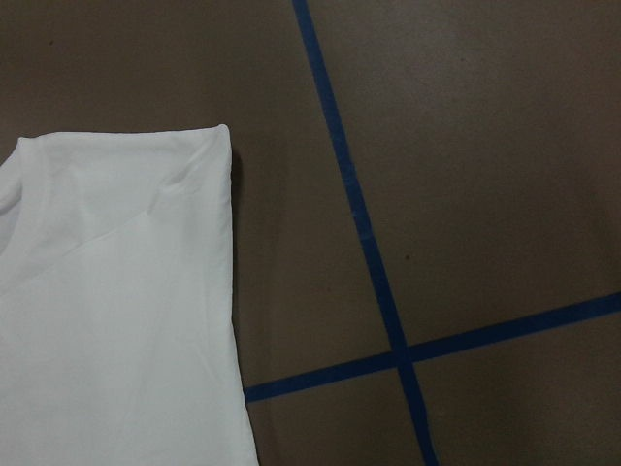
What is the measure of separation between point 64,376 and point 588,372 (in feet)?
1.165

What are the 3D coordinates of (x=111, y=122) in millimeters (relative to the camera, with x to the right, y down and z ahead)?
(-161, -87, 359)

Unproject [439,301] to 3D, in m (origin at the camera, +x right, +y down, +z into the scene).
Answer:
(0.077, 0.043, 0.273)

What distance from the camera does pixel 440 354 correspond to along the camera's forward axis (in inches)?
10.62

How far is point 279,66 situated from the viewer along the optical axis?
322 millimetres

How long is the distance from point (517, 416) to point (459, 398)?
1.27 inches

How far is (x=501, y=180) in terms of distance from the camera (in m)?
0.271

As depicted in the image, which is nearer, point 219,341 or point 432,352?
point 432,352

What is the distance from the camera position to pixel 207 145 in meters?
0.309

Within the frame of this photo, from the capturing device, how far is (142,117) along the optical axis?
0.351 m

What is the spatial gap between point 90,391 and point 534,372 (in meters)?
0.303

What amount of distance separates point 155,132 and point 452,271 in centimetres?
23.9

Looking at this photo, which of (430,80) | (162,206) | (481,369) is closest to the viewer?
(481,369)

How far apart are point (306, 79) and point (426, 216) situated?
0.129 m

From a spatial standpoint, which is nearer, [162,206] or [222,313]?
[222,313]

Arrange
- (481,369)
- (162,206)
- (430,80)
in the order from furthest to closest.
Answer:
(162,206), (430,80), (481,369)

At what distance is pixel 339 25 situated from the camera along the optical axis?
0.313m

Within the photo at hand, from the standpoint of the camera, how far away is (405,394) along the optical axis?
272 millimetres

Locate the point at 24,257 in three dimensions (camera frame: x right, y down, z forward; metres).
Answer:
(-0.235, 0.021, 0.366)

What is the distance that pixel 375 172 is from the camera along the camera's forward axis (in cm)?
29.4

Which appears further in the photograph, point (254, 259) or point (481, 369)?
point (254, 259)

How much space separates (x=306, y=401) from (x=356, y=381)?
36 mm

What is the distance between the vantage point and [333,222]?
0.976ft
